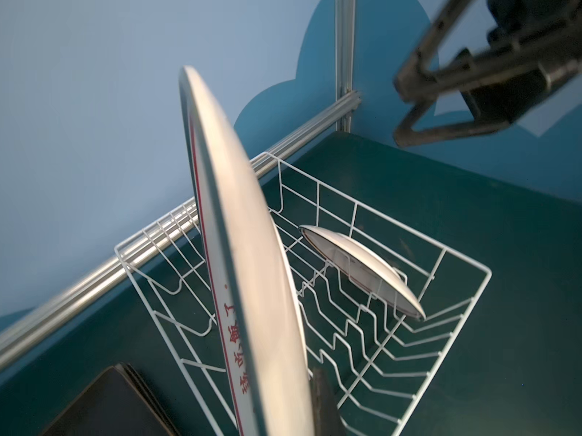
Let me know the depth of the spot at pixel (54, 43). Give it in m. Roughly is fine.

0.32 meters

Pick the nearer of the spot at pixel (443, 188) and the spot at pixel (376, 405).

The spot at pixel (376, 405)

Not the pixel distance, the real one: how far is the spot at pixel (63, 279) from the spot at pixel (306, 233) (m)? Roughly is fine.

0.41 meters

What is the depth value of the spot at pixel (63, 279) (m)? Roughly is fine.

0.41 meters

